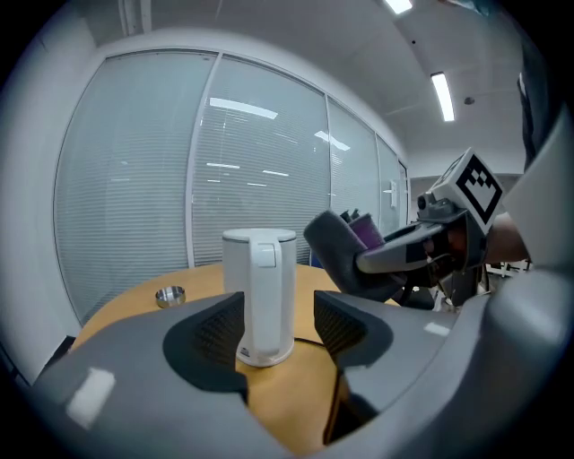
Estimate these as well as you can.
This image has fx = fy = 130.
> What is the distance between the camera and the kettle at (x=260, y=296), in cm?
13.0 cm.
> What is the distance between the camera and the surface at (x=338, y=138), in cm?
123.5 cm.
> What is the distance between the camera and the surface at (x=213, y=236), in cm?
74.8 cm.
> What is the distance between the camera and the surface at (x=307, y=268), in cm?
75.7 cm.
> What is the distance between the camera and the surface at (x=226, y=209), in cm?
77.7 cm.
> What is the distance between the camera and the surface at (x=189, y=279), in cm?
52.2 cm.
